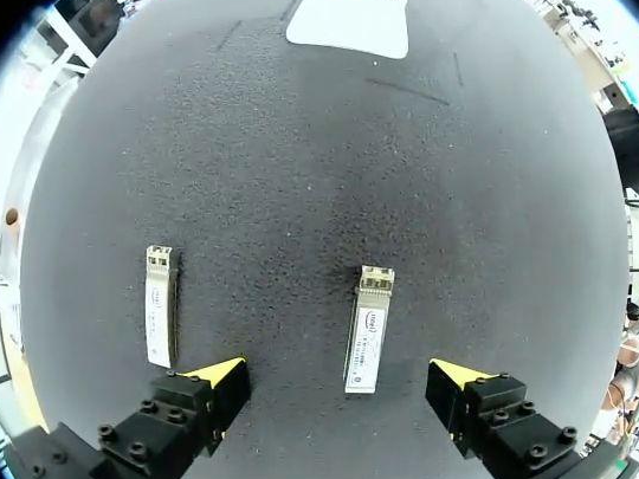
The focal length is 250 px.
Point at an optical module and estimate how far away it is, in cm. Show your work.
Position in the image: (368, 328)
Edge pixels: (352, 328), (384, 333)
Apparent size = sqrt((384 - 352)^2 + (333 - 328)^2) = 32 px
Physical size ≈ 1.4 cm
Depth = focal length * physical size / apparent size = 250 * 1.4 / 32 = 10.9 cm
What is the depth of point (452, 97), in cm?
11.9
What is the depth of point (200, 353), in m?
0.101
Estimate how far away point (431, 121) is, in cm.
11.6
